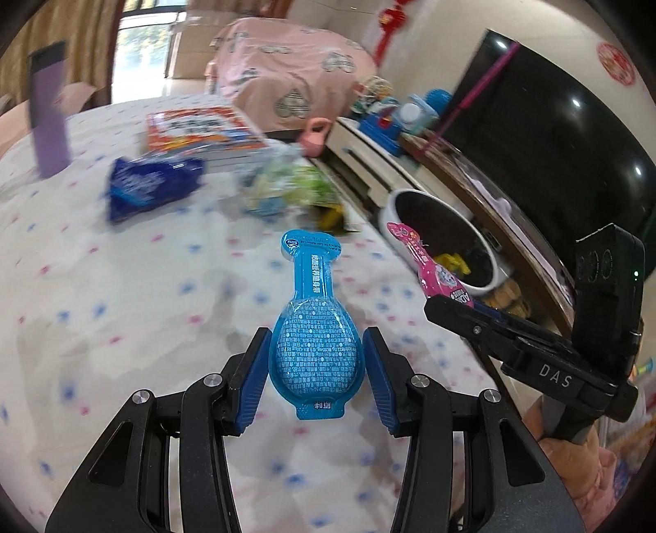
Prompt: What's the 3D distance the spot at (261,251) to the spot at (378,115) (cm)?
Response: 125.4

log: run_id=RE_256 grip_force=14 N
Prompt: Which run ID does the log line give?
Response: The run ID in the log line is RE_256.

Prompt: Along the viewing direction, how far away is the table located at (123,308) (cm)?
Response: 15.2

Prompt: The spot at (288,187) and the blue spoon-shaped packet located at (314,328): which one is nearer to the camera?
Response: blue spoon-shaped packet located at (314,328)

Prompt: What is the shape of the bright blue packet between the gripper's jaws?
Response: Like a spoon or paddle

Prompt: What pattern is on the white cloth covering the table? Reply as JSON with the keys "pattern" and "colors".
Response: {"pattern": "scattered small spots", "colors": ["blue", "pink"]}

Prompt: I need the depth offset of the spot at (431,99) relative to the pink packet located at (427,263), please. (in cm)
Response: 84.6

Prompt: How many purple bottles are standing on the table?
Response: There is one purple bottle on the table.

